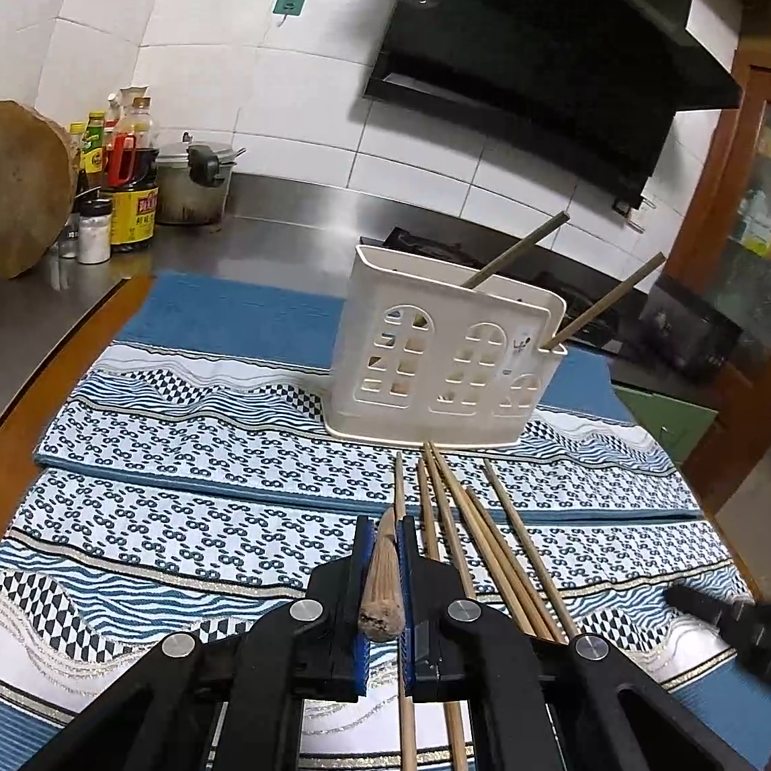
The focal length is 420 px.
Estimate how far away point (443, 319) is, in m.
0.28
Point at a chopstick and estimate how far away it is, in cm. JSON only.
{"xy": [383, 588], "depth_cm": 8.0}
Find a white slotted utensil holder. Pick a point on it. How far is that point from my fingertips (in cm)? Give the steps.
Where the fingertips would meet: at (386, 532), depth ≈ 13.1 cm
White slotted utensil holder: at (443, 353), depth ≈ 30.1 cm
Ahead = object depth − fingertip depth = 30.1 − 13.1 = 17.0 cm
Right of the fingertips ≈ 4.2 cm
Down from the fingertips ≈ -8.7 cm
Distance = √(ahead² + right² + down²) = √(17.0² + 4.2² + (-8.7)²) = 19.6 cm
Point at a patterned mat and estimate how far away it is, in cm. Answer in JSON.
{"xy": [195, 487], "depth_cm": 25.3}
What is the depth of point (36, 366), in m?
0.31
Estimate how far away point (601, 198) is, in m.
1.06
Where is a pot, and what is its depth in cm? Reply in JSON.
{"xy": [195, 181], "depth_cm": 67.6}
